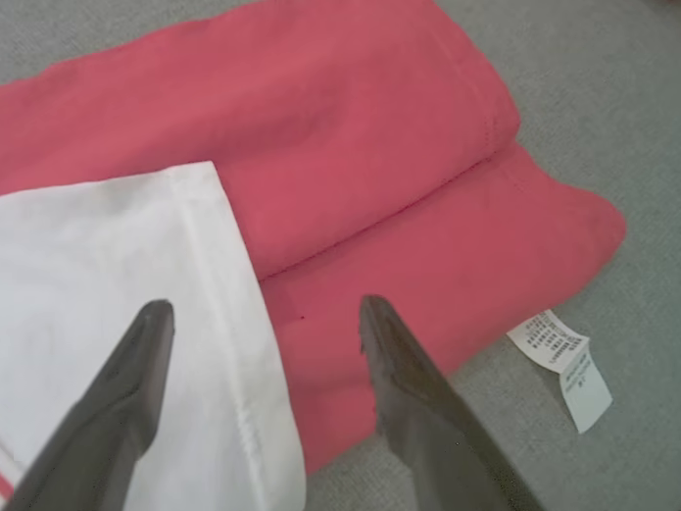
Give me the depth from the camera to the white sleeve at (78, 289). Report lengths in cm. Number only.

13.5

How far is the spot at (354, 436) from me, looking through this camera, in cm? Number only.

16.3

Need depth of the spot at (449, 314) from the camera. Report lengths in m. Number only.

0.192

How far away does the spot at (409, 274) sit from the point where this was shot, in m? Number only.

0.196

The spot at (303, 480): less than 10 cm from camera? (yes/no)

No.

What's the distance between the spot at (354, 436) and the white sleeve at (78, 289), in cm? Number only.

10.2

